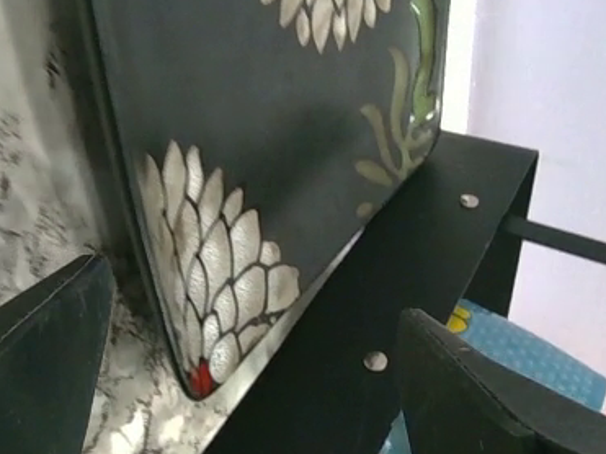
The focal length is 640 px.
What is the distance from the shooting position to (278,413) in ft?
0.693

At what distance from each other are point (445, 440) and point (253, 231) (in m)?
0.128

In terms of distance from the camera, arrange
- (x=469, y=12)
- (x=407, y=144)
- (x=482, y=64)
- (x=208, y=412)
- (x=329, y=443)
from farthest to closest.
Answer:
1. (x=482, y=64)
2. (x=469, y=12)
3. (x=407, y=144)
4. (x=208, y=412)
5. (x=329, y=443)

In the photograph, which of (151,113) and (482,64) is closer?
(151,113)

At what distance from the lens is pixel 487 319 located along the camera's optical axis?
0.881 ft

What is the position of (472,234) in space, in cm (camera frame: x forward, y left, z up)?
(26.8, -7.0, -0.3)

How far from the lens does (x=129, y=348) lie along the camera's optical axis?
0.197m

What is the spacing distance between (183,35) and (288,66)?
5.7 cm

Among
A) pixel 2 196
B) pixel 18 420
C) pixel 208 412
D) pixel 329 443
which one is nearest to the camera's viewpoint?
pixel 18 420

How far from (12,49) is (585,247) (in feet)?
0.726

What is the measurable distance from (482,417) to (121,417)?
5.87 inches

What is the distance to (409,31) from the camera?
0.277 meters

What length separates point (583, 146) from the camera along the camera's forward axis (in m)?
0.443

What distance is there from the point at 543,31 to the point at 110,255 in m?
0.331

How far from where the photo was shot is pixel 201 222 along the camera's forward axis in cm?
19.2

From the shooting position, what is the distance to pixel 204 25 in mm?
169

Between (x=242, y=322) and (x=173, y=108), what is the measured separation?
0.076 meters

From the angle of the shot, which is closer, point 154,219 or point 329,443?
point 154,219

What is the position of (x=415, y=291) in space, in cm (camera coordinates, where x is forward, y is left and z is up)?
(24.7, -4.3, -2.5)

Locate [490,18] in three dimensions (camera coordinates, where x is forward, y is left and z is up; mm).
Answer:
(414, -119, 132)

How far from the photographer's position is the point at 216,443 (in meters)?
0.204

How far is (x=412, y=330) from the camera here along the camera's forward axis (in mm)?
126
